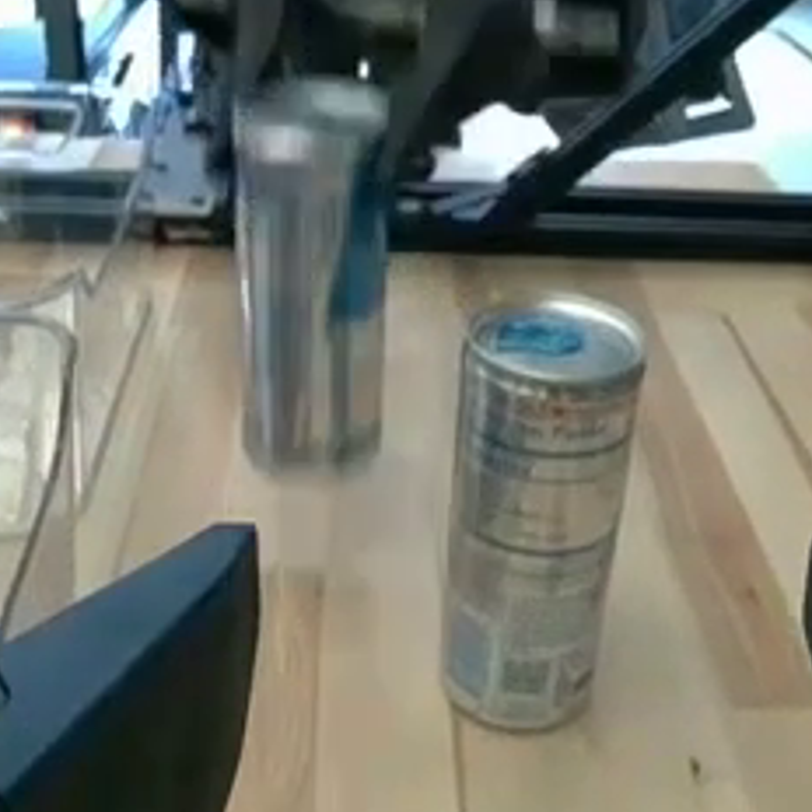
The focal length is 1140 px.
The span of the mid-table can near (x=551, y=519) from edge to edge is 5 centimetres.
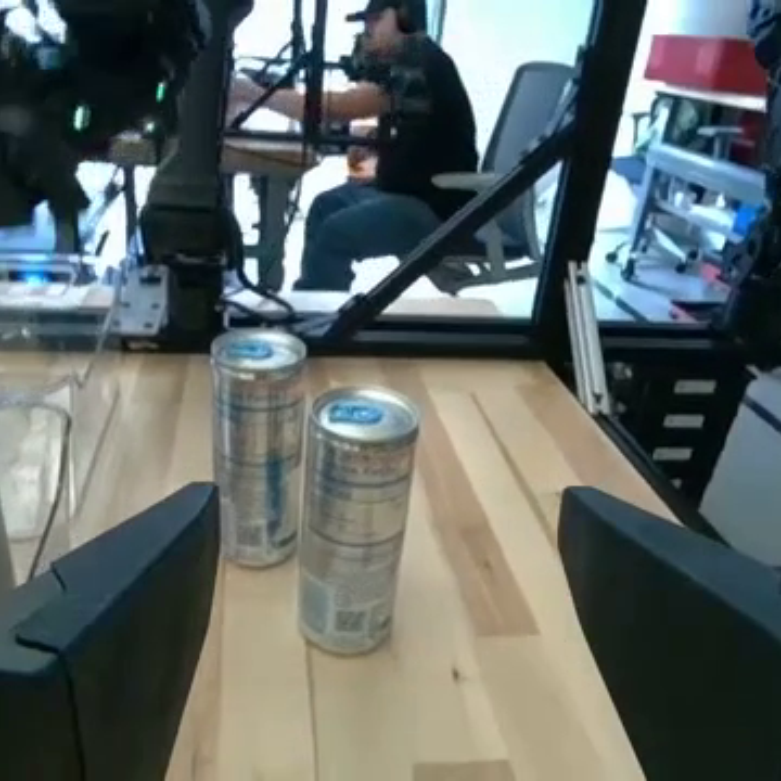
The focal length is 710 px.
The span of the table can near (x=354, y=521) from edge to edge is 5 centimetres.
